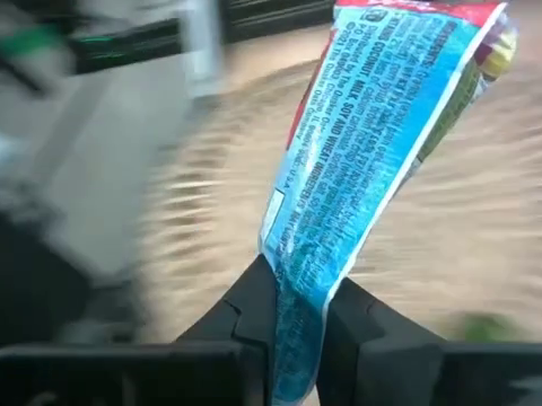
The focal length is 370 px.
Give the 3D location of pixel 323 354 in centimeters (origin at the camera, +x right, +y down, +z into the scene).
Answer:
(1.1, 3.2, 7.8)

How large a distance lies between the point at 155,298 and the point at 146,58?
1.456 feet

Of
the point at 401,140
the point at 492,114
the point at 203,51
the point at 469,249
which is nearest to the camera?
the point at 401,140

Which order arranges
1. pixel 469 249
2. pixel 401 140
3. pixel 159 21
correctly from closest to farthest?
pixel 401 140 < pixel 469 249 < pixel 159 21

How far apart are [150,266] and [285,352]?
247mm

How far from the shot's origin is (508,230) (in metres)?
0.259

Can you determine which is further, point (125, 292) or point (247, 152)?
point (247, 152)

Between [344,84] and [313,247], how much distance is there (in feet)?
0.125

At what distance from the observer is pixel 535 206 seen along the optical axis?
0.867 feet

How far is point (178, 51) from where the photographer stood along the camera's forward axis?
56.2cm

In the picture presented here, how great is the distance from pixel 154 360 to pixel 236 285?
48 millimetres

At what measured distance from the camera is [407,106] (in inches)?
3.04

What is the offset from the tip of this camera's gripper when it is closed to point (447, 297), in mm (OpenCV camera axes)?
(110, 42, 133)

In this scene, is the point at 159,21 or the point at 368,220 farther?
the point at 159,21

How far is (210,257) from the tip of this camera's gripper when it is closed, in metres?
0.203

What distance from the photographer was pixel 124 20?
59.2 cm

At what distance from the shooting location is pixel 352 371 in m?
0.062

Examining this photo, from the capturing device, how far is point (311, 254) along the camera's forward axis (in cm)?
8.4

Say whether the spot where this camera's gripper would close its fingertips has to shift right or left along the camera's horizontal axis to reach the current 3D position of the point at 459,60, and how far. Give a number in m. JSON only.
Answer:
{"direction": "right", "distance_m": 0.032}

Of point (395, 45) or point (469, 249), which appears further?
point (469, 249)

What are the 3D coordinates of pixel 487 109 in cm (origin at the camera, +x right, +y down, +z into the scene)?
(18.6, -8.0, 32.4)

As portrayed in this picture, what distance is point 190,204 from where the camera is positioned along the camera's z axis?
13.40 inches

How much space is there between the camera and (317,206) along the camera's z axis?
0.084 meters

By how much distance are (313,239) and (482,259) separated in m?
0.214

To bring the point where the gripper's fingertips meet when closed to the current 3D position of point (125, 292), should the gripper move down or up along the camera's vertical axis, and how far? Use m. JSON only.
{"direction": "down", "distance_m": 0.051}

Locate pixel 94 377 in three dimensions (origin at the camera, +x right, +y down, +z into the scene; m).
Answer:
(-0.017, 0.017, 0.034)

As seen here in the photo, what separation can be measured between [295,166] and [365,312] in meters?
0.038
